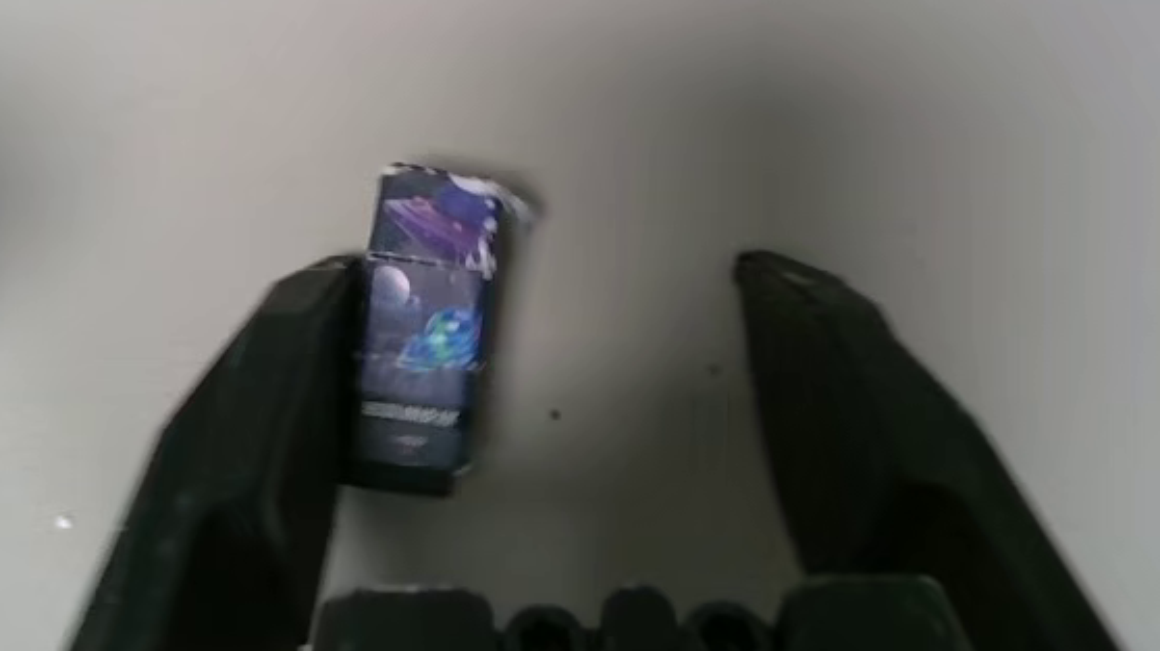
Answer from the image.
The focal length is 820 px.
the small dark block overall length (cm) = 4
